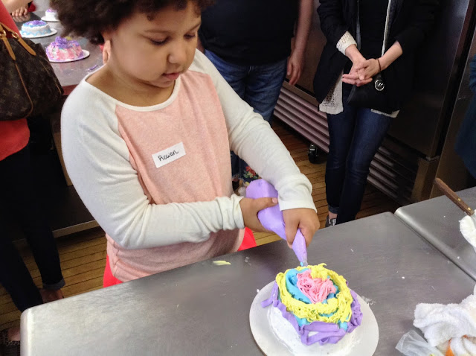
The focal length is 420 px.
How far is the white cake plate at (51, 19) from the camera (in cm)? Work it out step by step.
Edge pixels: (41, 18), (59, 21)
True span ≈ 11.6 cm
Span in the image = √((59 − 41)² + (21 − 18)²) = 18 px
Distance from the camera = focal length × true span / span in the image = 420 × 11.6 / 18 = 270.7 cm
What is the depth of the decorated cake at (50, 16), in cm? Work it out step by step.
Edge pixels: (41, 19), (58, 19)
True span ≈ 10.8 cm
Span in the image = 58 − 41 = 17 px
Distance from the camera = focal length × true span / span in the image = 420 × 10.8 / 17 = 266.8 cm
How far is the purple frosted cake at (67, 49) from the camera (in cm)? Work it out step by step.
Edge pixels: (45, 51), (83, 51)
True span ≈ 17.9 cm
Span in the image = 83 − 45 = 38 px
Distance from the camera = focal length × true span / span in the image = 420 × 17.9 / 38 = 197.8 cm
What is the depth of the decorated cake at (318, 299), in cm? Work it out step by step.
Edge pixels: (280, 272), (347, 333)
True span ≈ 15.1 cm
Span in the image = √((347 − 280)² + (333 − 272)²) = 91 px
Distance from the camera = focal length × true span / span in the image = 420 × 15.1 / 91 = 69.7 cm
